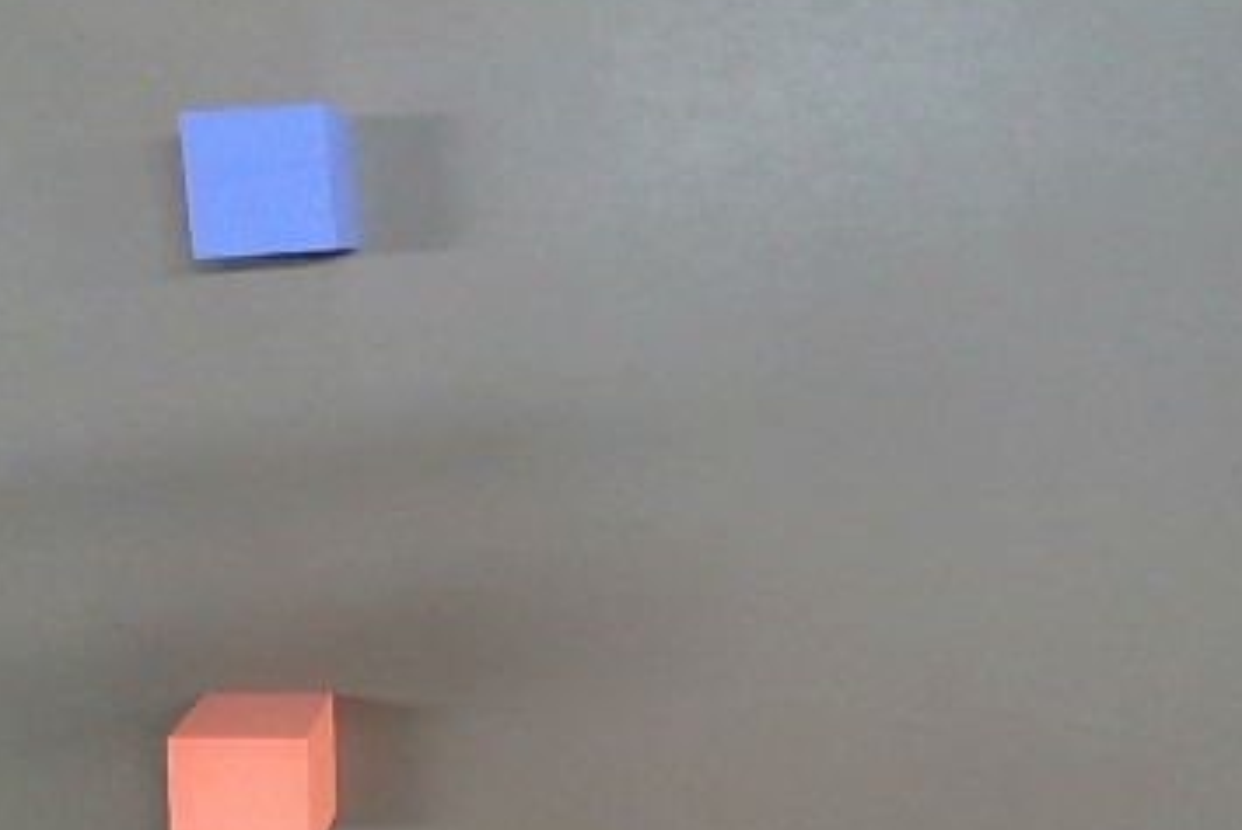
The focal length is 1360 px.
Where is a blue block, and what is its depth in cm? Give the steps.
Position in the image: (264, 169)
Endpoints: (187, 188), (351, 176)
Size in the image = sqrt((351 - 187)^2 + (188 - 176)^2) = 164 px
Actual size: about 6.6 cm
Depth = focal length * actual size / size in the image = 1360 * 6.6 / 164 = 54.7 cm
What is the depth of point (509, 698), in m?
0.647
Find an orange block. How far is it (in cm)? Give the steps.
Position in the image: (250, 751)
Endpoints: (169, 780), (334, 780)
Size in the image = 334 - 169 = 165 px
Actual size: about 7.1 cm
Depth = focal length * actual size / size in the image = 1360 * 7.1 / 165 = 58.5 cm
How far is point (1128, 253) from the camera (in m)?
0.613
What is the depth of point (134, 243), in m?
0.618
